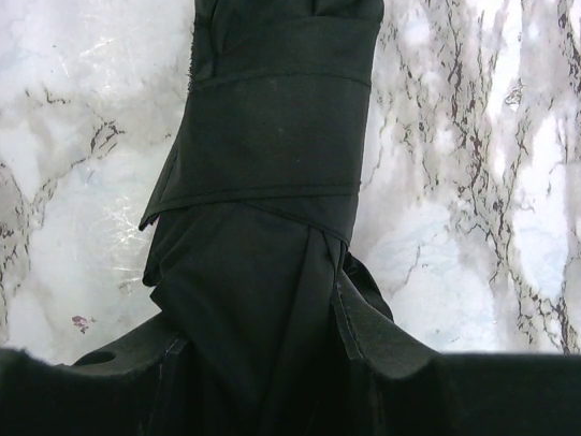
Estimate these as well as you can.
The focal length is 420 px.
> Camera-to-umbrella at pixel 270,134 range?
3.8 inches
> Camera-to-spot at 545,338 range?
7.1 inches
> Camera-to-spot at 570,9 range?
6.2 inches
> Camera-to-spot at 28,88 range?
5.6 inches
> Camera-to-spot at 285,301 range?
3.7 inches
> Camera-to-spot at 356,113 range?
4.2 inches
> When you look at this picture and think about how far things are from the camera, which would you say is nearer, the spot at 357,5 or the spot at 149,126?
the spot at 357,5
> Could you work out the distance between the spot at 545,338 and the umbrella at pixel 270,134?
6.3 inches
